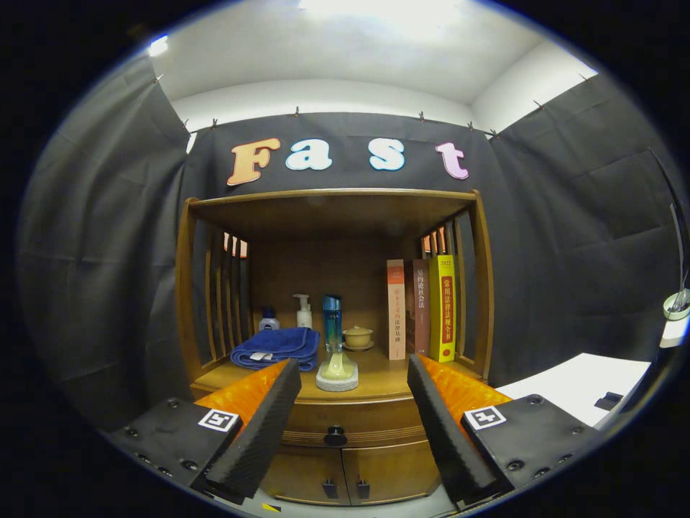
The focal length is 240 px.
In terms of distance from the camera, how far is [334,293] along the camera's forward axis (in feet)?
2.429

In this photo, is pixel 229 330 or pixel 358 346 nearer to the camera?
pixel 229 330

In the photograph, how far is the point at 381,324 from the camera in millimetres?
722

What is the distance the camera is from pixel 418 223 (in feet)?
1.946

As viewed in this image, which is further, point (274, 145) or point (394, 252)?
point (274, 145)

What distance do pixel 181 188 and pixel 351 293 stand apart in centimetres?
126.6

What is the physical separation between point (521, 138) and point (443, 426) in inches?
71.48

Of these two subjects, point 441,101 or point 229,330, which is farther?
point 441,101

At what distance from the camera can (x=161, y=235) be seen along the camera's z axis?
36.74 inches

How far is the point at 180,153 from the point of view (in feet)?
3.624

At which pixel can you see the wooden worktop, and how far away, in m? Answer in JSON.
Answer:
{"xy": [382, 381], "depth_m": 0.401}

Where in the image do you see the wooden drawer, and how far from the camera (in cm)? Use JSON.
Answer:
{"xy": [346, 424], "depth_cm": 31.7}

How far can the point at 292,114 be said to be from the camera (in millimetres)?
1320

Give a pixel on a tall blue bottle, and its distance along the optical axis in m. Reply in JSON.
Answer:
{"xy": [332, 322], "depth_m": 0.672}

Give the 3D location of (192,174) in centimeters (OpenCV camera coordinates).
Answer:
(-95.9, -61.8, 115.7)

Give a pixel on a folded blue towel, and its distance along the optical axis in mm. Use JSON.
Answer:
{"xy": [276, 347], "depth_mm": 489}

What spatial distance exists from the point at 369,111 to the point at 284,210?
4.837 feet

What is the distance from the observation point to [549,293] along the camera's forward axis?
2.862ft

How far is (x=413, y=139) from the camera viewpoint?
126.5 centimetres

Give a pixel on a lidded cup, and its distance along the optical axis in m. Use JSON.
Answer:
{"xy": [358, 337], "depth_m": 0.628}

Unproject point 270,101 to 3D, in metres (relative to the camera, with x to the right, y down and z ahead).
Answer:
(-0.613, -1.472, 1.420)
